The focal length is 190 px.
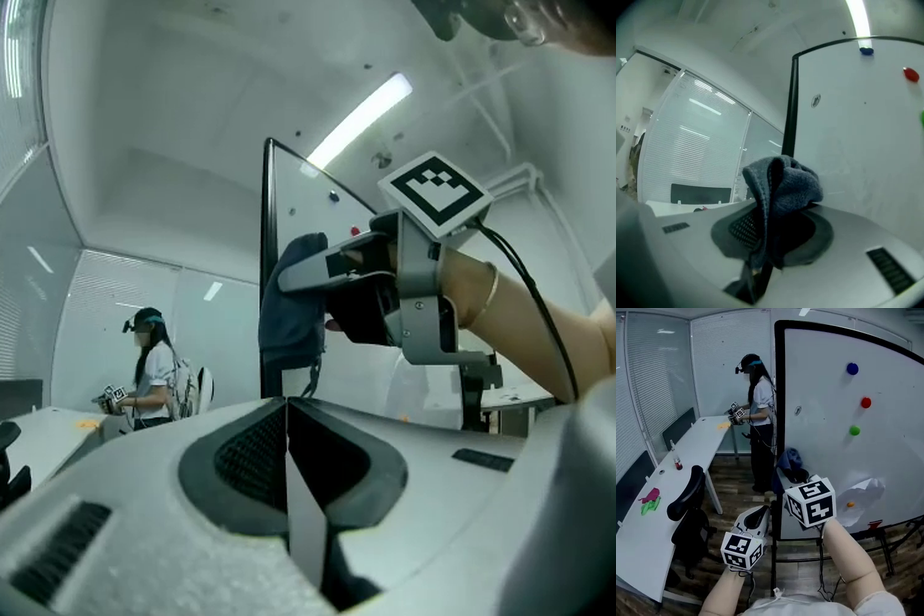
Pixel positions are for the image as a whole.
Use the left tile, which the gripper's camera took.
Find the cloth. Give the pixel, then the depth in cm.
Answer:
(292, 301), 17.1 cm

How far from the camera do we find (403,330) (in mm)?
136

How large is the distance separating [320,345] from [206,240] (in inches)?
96.36

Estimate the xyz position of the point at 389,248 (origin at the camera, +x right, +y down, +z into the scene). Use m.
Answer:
(0.067, -0.048, 0.147)

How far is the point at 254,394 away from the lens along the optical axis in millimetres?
2100

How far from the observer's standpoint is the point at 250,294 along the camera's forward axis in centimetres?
236.7

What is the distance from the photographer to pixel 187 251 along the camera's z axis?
1899mm

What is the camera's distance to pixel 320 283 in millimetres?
159

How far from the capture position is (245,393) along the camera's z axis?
2023mm

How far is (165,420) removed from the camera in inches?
31.59

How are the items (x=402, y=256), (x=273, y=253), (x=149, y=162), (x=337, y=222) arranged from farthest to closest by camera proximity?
(x=149, y=162) > (x=337, y=222) > (x=273, y=253) > (x=402, y=256)

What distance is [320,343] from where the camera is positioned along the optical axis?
0.558ft

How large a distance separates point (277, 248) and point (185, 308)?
6.690 ft

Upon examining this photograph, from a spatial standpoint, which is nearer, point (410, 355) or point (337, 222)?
point (410, 355)

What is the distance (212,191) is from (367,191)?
2.233 meters

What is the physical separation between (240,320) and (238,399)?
959mm

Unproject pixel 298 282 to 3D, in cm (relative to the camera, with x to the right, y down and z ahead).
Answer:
(-0.8, -2.3, 16.8)

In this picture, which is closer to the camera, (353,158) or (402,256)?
(402,256)
